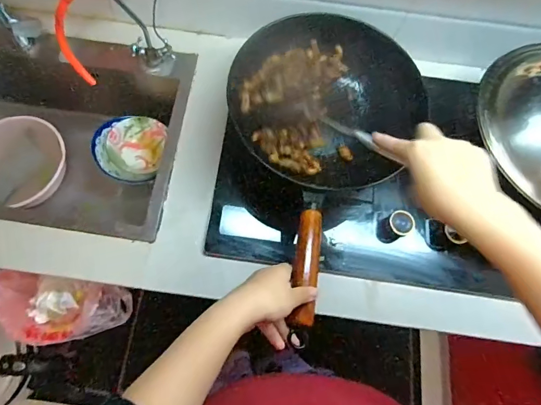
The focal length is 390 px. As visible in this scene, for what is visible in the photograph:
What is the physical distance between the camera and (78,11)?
2.705 feet

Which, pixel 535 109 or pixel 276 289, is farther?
pixel 535 109

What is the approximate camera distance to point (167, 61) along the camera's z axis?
826 mm

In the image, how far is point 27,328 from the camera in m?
0.756

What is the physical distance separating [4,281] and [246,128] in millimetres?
539

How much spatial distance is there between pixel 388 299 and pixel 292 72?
0.445 meters

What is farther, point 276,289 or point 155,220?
point 155,220

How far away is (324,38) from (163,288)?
1.781 feet

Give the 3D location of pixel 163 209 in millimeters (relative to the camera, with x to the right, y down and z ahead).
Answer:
(-205, 11, 747)

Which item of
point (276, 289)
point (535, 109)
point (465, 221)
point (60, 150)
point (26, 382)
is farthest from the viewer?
point (26, 382)

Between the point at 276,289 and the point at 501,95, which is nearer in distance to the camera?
the point at 276,289

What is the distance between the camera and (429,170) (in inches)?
16.11

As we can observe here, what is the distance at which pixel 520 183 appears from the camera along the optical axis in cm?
65.0

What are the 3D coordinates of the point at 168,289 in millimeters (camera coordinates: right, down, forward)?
(-187, 155, 729)

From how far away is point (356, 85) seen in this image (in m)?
0.733

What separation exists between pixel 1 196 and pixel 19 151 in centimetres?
11.1

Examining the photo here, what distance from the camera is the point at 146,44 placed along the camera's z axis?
2.547 ft

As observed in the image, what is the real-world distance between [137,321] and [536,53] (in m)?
0.901

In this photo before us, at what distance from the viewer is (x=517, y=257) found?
362 mm

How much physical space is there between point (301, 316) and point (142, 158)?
0.605 meters

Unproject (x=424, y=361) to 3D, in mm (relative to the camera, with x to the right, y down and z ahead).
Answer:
(547, 561, 1545)

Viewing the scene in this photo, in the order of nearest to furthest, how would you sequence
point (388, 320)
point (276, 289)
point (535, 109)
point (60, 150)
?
point (276, 289), point (535, 109), point (388, 320), point (60, 150)

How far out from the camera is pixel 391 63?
69.9 cm
